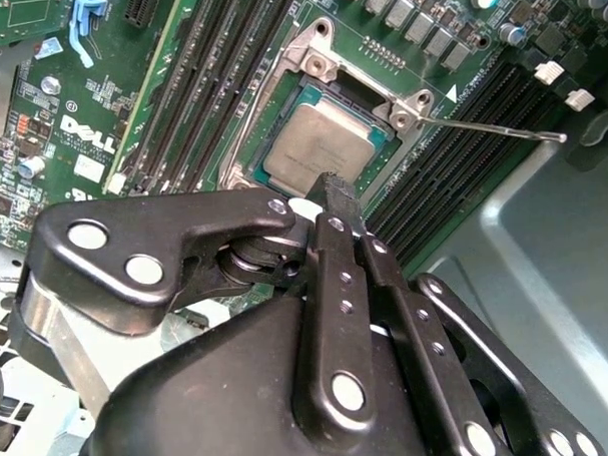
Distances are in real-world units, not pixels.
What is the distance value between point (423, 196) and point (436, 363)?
13.9 centimetres

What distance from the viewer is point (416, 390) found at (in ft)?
0.26

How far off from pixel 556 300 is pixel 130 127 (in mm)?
184

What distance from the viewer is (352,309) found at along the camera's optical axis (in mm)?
85

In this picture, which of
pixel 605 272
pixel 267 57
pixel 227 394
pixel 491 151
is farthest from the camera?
pixel 491 151

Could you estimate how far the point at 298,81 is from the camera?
177mm

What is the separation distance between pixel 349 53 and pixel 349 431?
0.16m

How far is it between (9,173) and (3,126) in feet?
0.09

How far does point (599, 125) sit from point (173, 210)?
18.1 centimetres

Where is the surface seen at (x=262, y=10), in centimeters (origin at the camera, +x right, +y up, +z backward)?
(-1.7, 8.9, -16.1)

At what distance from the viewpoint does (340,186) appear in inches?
6.19

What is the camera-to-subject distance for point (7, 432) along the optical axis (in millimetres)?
214

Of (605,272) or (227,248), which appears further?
(605,272)

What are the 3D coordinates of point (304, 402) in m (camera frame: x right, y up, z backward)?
(0.000, -0.027, -0.062)

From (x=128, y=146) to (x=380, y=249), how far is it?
11.6cm

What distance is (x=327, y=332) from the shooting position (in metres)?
0.07

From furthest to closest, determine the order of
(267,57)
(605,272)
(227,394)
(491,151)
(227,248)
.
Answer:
(491,151), (267,57), (605,272), (227,248), (227,394)

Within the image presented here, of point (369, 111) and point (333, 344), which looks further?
point (369, 111)

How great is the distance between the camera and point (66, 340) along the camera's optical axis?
0.219 feet

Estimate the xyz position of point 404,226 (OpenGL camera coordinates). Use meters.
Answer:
(0.055, 0.001, -0.220)

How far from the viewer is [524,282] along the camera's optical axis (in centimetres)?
17.3

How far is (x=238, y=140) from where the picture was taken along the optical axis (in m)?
0.19

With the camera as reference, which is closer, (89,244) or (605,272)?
(89,244)
